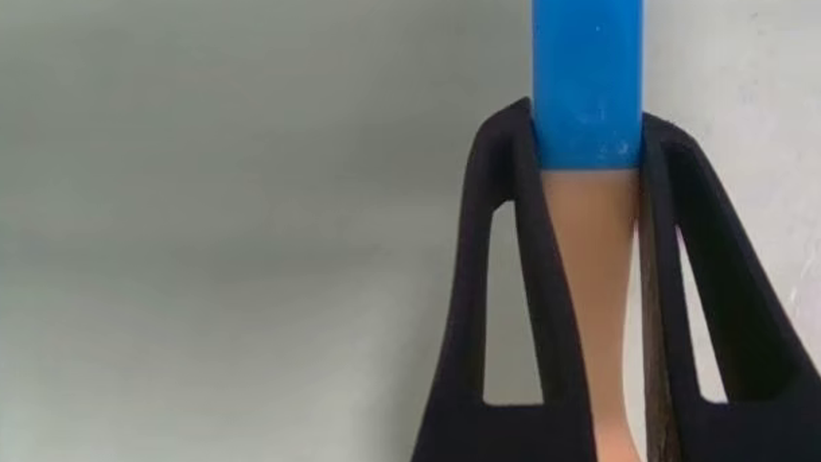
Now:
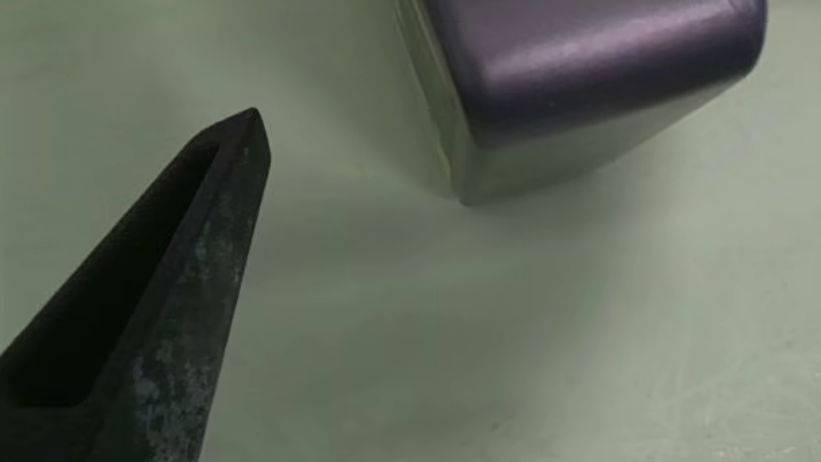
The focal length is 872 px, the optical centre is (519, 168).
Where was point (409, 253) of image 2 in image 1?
out of view
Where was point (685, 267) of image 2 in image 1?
out of view
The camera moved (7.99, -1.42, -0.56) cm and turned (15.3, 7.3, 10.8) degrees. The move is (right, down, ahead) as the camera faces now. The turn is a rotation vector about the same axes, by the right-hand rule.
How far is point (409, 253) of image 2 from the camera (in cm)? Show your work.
Same point in image 1: out of view, so can't triangulate
Depth by eye ≈ 18.3 cm
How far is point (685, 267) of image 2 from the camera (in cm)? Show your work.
Same point in image 1: out of view, so can't triangulate
Depth by eye ≈ 18.8 cm
